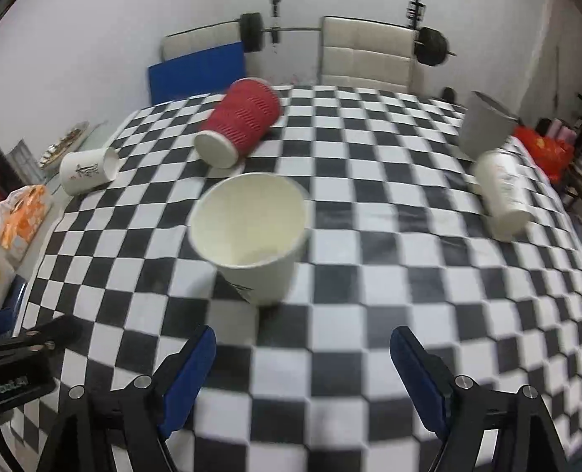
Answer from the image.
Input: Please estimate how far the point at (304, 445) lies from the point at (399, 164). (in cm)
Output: About 31.9 centimeters.
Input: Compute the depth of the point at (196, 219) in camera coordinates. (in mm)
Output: About 144 millimeters.
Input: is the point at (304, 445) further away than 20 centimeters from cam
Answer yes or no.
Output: No.
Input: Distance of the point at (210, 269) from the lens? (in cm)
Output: About 21.8 centimeters.
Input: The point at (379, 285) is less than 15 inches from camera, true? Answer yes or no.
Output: Yes.
